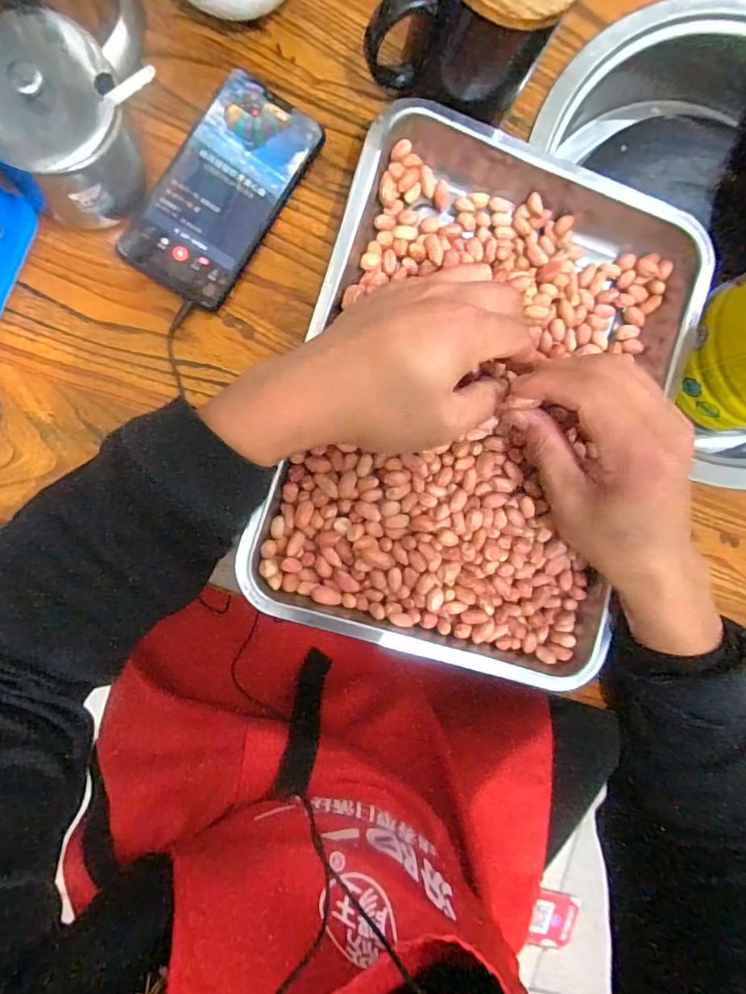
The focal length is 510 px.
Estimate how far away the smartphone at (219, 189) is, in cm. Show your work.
Edges: (285, 101), (160, 285)
Physical span parallel to the image plane ≈ 15.0 cm
Span in pixels = √((285 - 160)² + (285 - 101)²) = 222 px
Distance = focal length × physical span / span in pixels = 510 × 15.0 / 222 = 34.5 cm
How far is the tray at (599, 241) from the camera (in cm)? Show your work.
Edges: (540, 151), (395, 653)
Physical span parallel to the image plane ≈ 35.9 cm
Span in pixels = √((540 - 395)² + (653 - 151)²) = 523 px
Distance = focal length × physical span / span in pixels = 510 × 35.9 / 523 = 35.0 cm
